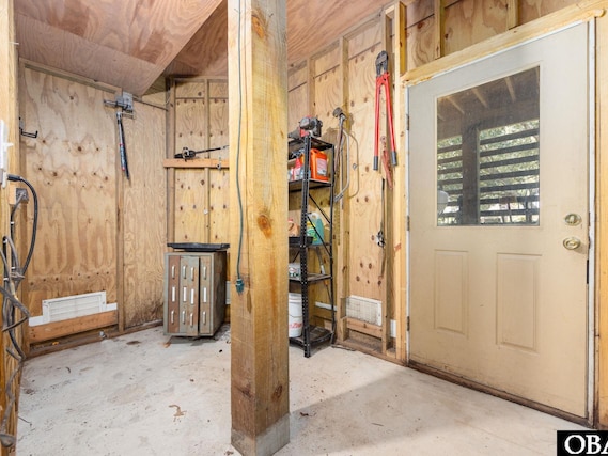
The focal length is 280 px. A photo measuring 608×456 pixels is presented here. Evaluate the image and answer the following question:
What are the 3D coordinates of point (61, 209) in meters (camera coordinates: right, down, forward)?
(-2.15, -0.16, 2.49)

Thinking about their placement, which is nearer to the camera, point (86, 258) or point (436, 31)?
point (436, 31)

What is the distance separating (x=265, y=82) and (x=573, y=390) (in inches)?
84.4

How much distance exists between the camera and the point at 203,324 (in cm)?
253

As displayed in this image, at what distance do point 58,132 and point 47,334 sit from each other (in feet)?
5.74

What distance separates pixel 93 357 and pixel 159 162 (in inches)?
76.2

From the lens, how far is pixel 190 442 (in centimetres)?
133

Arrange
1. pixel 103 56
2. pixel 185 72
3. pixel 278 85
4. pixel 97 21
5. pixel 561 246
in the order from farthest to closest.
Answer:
1. pixel 185 72
2. pixel 103 56
3. pixel 97 21
4. pixel 561 246
5. pixel 278 85

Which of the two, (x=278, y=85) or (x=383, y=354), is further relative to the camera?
(x=383, y=354)

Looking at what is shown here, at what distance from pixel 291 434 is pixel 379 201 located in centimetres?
171

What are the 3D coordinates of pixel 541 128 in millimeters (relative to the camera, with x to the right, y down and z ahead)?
(1312, -550, 1592)

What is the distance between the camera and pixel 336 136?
268 cm

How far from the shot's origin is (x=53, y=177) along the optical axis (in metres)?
2.46

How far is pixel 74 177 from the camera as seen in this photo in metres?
2.56

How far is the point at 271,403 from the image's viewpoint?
1263mm

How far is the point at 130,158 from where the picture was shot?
9.48 feet

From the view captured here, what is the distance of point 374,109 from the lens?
239 centimetres

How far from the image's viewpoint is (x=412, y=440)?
1353mm

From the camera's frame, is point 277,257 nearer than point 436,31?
Yes

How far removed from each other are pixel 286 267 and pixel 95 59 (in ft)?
8.35

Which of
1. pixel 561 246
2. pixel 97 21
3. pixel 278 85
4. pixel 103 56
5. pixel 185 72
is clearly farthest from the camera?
pixel 185 72

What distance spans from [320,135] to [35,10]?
2110mm

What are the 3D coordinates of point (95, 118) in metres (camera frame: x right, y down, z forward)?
(-1.98, -1.05, 2.68)
